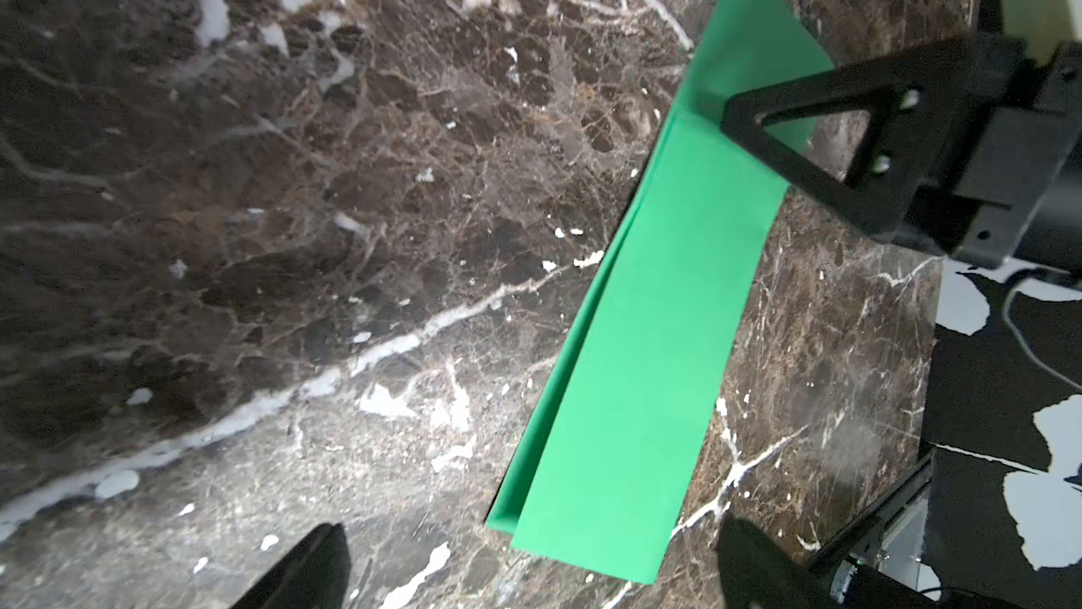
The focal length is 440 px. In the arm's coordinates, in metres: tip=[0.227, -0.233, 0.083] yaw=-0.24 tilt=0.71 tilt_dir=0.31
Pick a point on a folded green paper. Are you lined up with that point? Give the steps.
Folded green paper: at (649, 353)
Where the gripper would land, going straight down: (407, 428)
Error right in the image ≈ 0.123 m
Error up in the image ≈ 0.006 m
Image right, in the arm's axes = (cos(yaw), sin(yaw)) = (cos(-0.24), sin(-0.24)) = (0.971, -0.238)
Image up, in the arm's axes = (-sin(yaw), cos(yaw)) = (0.238, 0.971)
Move = error right * image right + error up * image up = 0.123 * (0.971, -0.238) + 0.006 * (0.238, 0.971) = (0.121, -0.023) m
Goal = tip + move = (0.227, -0.233) + (0.121, -0.023) = (0.348, -0.256) m
Distance to move = sqrt(0.121^2 + (-0.023)^2) = 0.123 m
Lined up (within 0.02 m)? 0.123 >= 0.02, so no
